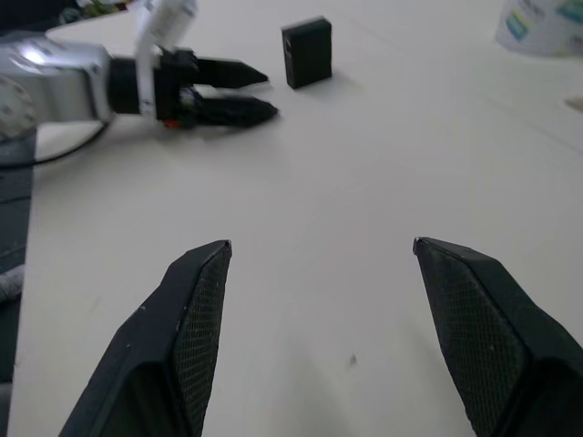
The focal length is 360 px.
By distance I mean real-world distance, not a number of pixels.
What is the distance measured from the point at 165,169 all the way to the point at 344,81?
0.207 m

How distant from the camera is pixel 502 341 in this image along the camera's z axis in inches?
2.44

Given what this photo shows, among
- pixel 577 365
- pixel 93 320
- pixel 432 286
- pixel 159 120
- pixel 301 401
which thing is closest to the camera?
pixel 577 365

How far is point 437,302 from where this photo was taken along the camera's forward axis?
90mm

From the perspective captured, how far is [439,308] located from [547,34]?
425mm

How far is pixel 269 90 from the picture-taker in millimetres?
376

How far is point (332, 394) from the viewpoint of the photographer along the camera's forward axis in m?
0.165

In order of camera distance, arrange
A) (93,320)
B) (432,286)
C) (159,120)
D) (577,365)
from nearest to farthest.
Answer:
(577,365)
(432,286)
(93,320)
(159,120)

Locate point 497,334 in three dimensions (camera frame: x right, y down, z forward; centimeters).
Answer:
(3.8, 2.1, 6.3)

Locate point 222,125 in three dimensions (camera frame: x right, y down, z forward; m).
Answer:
(-0.059, -0.086, 0.330)

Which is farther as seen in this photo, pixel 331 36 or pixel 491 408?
pixel 331 36

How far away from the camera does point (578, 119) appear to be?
1.006 feet

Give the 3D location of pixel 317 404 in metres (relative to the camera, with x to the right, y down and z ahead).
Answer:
(0.014, 0.085, 0.162)

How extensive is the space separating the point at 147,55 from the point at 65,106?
8.4 cm

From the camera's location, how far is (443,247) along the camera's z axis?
8.8 centimetres

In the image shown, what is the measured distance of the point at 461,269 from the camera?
0.249 ft

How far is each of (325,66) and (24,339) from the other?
13.52 inches

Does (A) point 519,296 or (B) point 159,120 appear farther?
(B) point 159,120

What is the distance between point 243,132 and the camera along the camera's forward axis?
330mm

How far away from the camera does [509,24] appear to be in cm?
39.4

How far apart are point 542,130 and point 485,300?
1.016 ft

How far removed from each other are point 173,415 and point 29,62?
12.91 inches

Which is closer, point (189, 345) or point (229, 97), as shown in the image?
point (189, 345)
